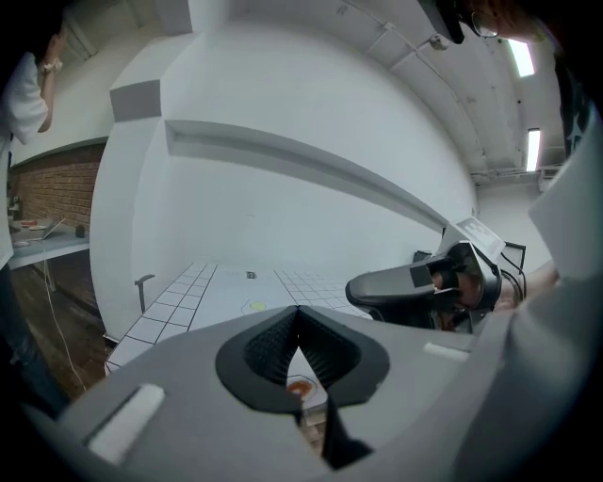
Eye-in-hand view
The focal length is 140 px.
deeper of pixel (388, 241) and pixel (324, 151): Pixel (388, 241)
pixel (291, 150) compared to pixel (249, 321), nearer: Pixel (249, 321)
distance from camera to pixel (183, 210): 0.643 m
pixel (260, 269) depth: 0.727 m
